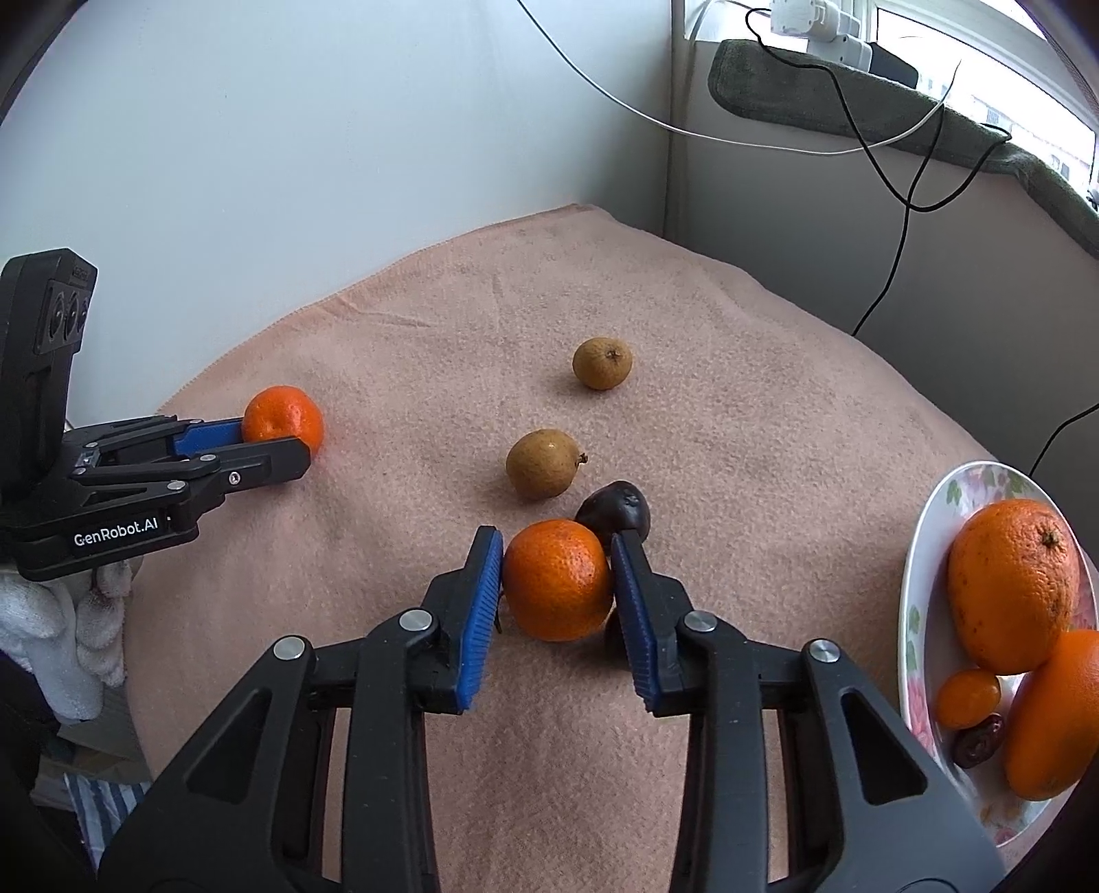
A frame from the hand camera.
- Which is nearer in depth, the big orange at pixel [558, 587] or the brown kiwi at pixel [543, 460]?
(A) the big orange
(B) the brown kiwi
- A
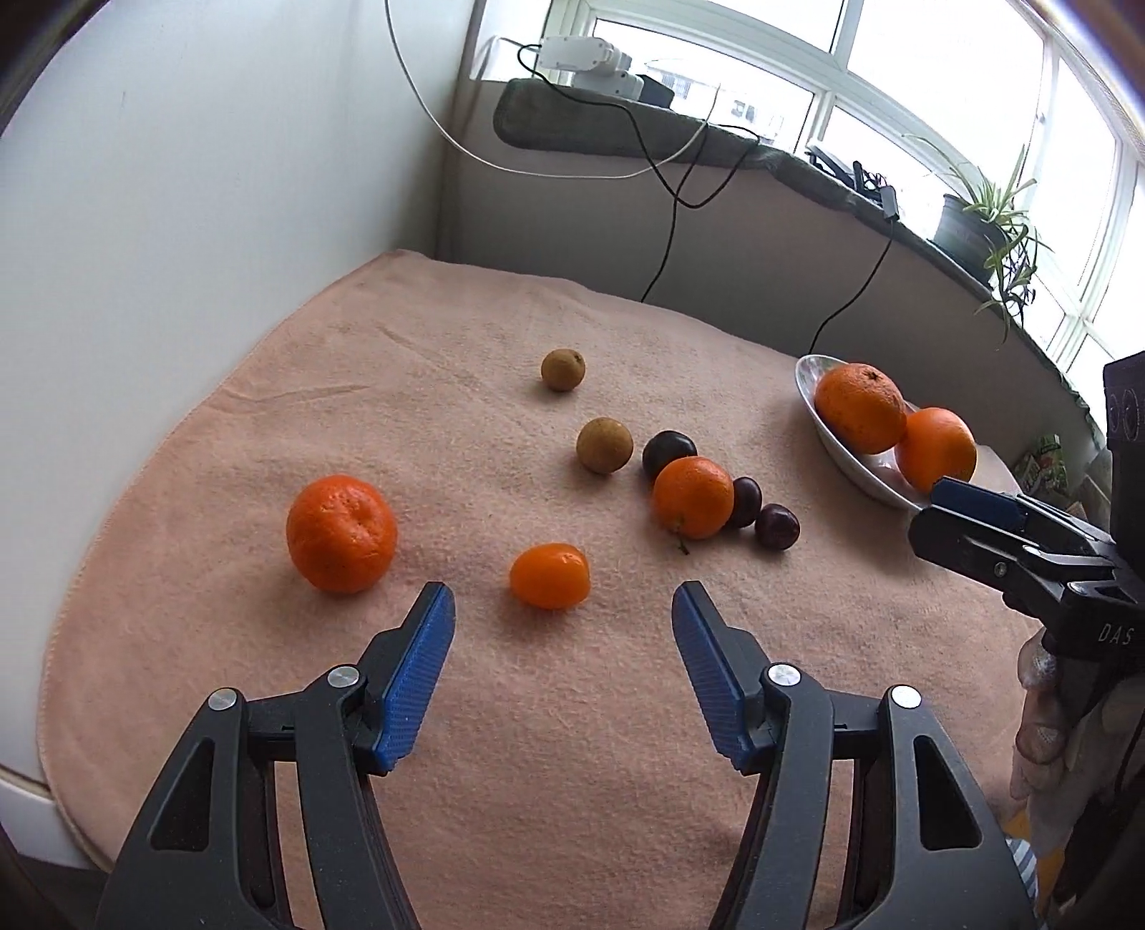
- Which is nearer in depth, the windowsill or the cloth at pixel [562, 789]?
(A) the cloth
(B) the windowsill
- A
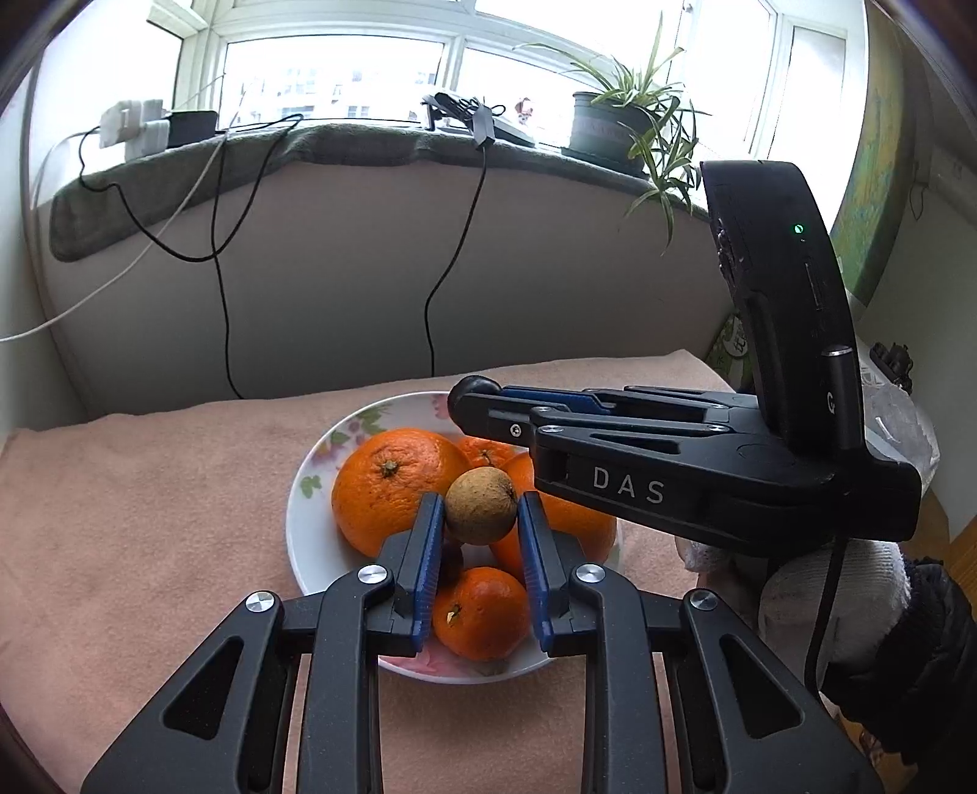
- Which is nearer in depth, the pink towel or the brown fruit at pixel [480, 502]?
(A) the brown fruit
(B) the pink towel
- A
